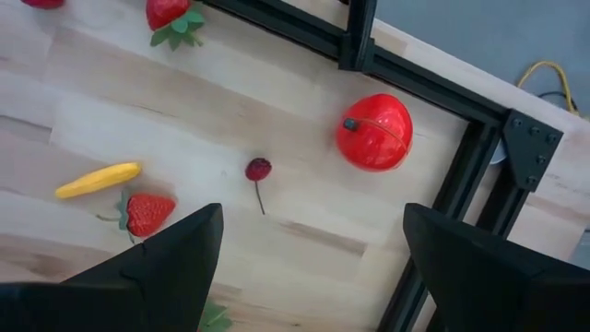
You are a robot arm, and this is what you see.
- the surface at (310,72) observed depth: 246 mm
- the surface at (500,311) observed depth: 68 mm
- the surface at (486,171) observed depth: 284 mm
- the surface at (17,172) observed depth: 227 mm
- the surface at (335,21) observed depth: 238 mm
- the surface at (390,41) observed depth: 249 mm
